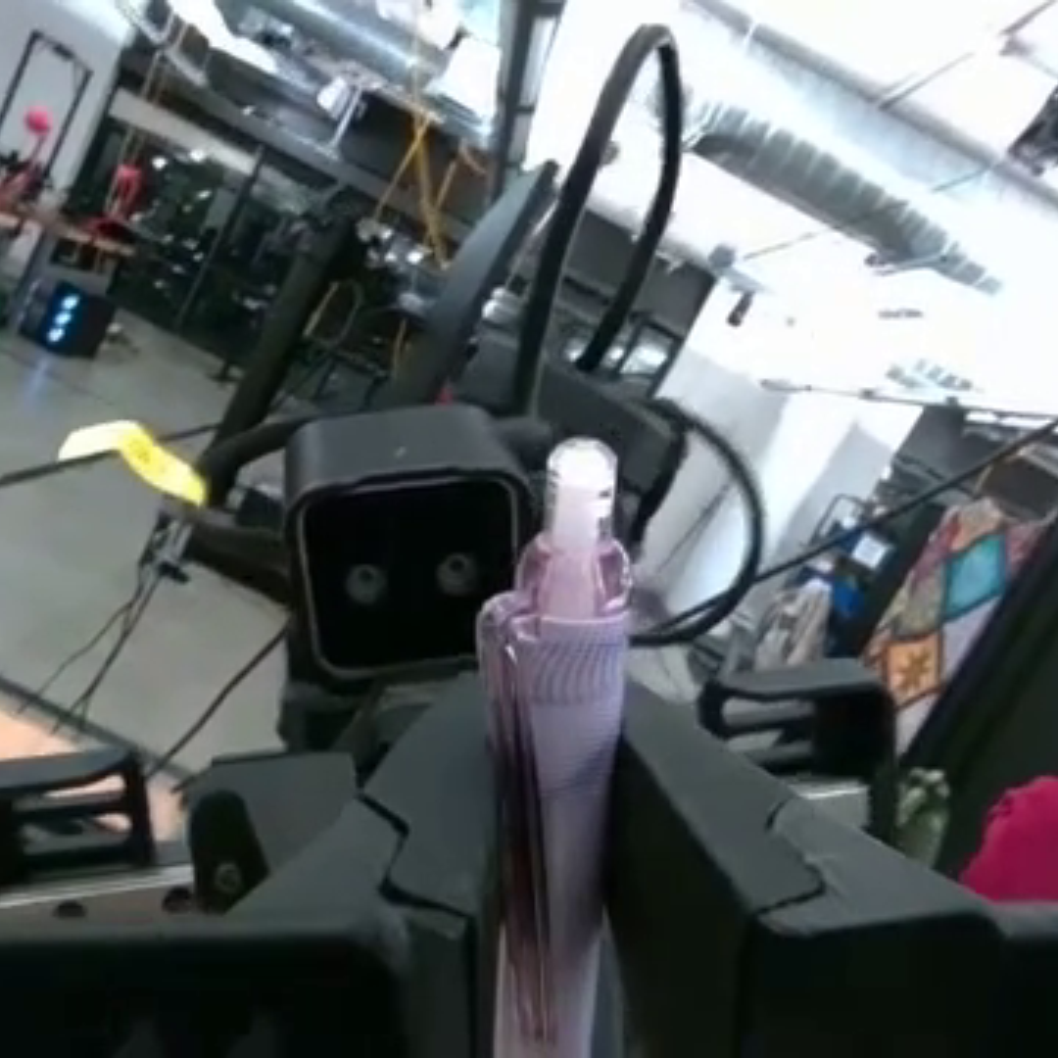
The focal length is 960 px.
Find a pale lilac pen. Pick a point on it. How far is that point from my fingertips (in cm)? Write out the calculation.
Where the fingertips would meet: at (530, 705), depth ≈ 11.0 cm
Pale lilac pen: at (559, 706), depth ≈ 8.5 cm
Forward = object depth − fingertip depth = 8.5 − 11.0 = -2.5 cm
Right of the fingertips ≈ 0.0 cm
Down from the fingertips ≈ -0.4 cm
Distance = √(forward² + right² + down²) = √((-2.5)² + 0.0² + (-0.4)²) = 2.5 cm
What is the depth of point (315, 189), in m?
5.35
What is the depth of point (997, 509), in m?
4.14
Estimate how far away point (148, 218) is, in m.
5.37
